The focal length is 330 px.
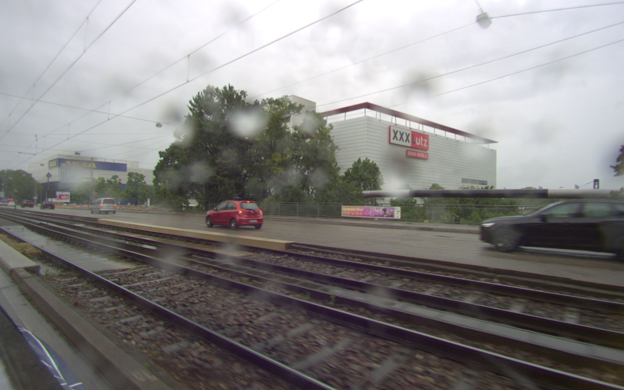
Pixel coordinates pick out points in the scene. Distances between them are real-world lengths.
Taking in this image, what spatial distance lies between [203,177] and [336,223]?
70.9ft

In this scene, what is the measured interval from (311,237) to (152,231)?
7412 mm

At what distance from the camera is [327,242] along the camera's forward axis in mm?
11290

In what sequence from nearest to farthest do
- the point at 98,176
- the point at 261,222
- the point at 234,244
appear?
the point at 234,244, the point at 261,222, the point at 98,176

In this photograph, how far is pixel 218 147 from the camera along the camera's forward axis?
38.2 m

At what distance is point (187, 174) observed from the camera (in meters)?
39.6

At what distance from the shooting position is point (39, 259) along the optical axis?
8.17 meters

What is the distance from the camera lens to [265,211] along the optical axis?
1565 cm

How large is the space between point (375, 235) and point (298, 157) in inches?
1044

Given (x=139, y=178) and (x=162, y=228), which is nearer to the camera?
(x=162, y=228)

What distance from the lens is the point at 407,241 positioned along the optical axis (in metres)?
12.3

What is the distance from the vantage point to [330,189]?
3391 cm

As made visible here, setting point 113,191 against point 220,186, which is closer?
point 220,186

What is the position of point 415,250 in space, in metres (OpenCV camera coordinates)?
(3.13, 1.64, 9.88)

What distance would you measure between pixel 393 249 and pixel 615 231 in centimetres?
565

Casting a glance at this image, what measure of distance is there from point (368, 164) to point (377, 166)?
1382 mm

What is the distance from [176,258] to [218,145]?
1496 cm

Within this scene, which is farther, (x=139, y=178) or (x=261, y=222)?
(x=139, y=178)

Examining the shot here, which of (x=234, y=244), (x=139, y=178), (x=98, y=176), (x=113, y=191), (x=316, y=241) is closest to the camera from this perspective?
(x=234, y=244)

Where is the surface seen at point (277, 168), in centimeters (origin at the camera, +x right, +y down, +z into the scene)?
(-390, -292, 3660)

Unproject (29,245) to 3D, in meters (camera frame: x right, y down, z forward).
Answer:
(-8.13, 1.43, 9.28)

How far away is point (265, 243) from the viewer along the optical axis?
10807 millimetres

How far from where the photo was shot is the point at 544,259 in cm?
896
